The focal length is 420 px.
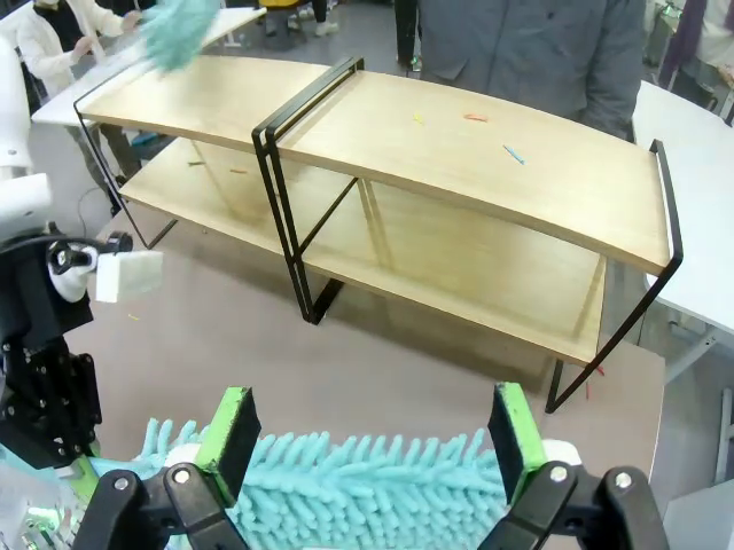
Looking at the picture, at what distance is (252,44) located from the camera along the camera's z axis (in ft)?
11.109

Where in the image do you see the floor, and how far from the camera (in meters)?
[344, 36], 3.631 meters

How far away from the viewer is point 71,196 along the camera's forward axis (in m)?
2.151

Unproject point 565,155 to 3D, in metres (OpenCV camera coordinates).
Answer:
(0.208, -0.134, 0.387)

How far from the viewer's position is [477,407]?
57.7 centimetres

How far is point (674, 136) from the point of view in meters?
1.003

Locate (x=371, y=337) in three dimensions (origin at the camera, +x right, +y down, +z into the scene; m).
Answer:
(0.005, 0.086, 0.656)

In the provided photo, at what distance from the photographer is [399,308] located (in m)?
0.685

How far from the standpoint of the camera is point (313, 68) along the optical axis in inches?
20.31

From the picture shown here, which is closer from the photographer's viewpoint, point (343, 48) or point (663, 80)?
point (663, 80)

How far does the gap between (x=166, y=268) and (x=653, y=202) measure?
2.623 feet

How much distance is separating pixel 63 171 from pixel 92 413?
9.907 feet

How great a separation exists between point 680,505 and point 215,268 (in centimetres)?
157.9

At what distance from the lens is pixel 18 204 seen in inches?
6.30

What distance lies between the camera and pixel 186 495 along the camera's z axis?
0.089 metres

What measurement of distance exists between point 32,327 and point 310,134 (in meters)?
0.317

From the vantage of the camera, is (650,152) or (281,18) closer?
(650,152)

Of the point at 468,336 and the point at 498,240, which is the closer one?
the point at 498,240
